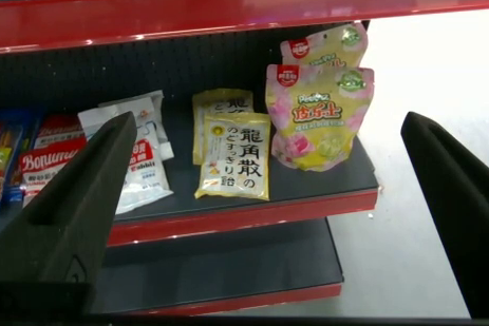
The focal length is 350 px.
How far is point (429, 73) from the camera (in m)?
1.543
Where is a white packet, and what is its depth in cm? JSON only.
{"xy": [147, 185], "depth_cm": 62.2}
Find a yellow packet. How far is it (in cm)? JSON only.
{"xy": [233, 171], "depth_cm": 63.5}
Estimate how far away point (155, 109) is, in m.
0.722
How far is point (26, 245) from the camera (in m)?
0.071
